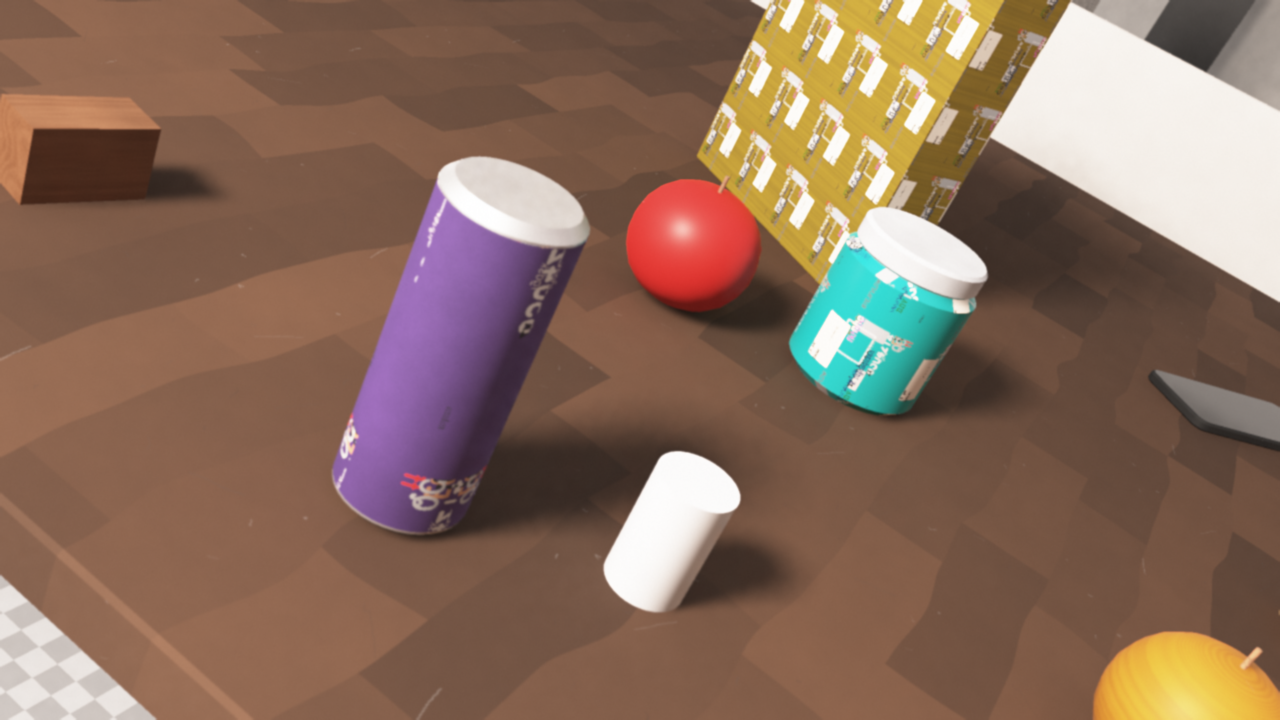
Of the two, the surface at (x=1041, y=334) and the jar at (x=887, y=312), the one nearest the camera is the jar at (x=887, y=312).
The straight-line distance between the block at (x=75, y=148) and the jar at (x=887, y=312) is 16.0 in.
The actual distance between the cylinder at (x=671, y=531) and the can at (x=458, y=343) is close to 4.3 in.
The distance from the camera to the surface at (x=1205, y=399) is 36.6 in.
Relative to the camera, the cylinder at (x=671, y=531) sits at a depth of 17.1 in.
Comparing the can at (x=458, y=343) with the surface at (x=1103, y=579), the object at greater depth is the surface at (x=1103, y=579).
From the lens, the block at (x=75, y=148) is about 20.0 in away.
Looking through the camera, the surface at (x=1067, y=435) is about 30.4 in away.
